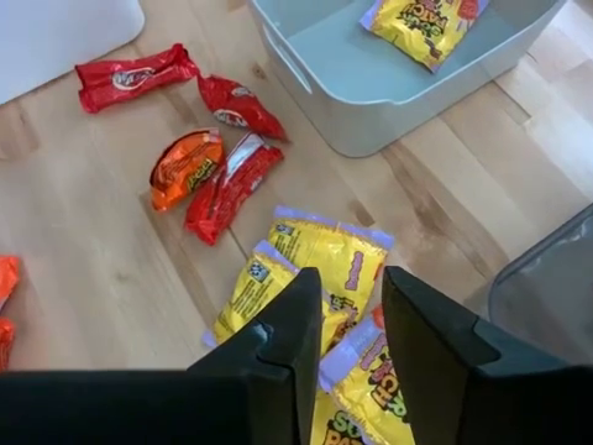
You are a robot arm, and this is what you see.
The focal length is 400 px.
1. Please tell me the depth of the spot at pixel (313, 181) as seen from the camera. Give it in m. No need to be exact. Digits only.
0.29
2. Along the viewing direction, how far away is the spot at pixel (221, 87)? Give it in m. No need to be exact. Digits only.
0.30
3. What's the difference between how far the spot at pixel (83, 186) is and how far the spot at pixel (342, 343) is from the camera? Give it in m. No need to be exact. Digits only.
0.07
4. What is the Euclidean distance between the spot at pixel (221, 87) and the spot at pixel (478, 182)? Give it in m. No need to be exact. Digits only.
0.20
